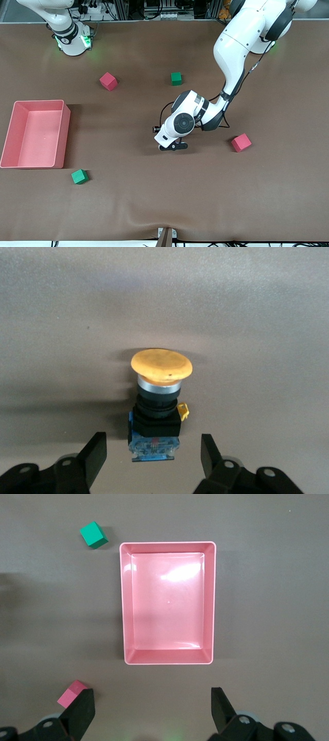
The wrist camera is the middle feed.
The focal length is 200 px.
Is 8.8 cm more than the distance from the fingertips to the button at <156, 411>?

Yes

